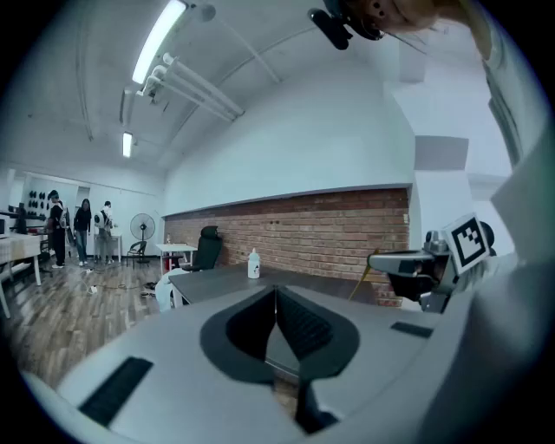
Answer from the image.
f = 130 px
I'd like the distance from the camera to the surface at (x=164, y=201).
a) 333 centimetres b) 693 centimetres c) 3001 centimetres d) 1442 centimetres
a) 333 centimetres

What is the distance between the camera and the surface at (x=291, y=105)?
a) 247 centimetres b) 113 centimetres c) 51 centimetres d) 24 centimetres
b) 113 centimetres

Say the depth of the surface at (x=321, y=195).
a) 63 centimetres b) 104 centimetres
b) 104 centimetres

Which is the closer of the two, the surface at (x=164, y=241) or the surface at (x=263, y=217)?
a) the surface at (x=263, y=217) b) the surface at (x=164, y=241)
a) the surface at (x=263, y=217)

Distance of the surface at (x=193, y=243) from the lens?
a) 138 centimetres b) 520 centimetres c) 334 centimetres d) 214 centimetres
d) 214 centimetres

Say whether the surface at (x=214, y=128) is located less than 100 centimetres from the camera that shot this.
a) Yes b) No
b) No

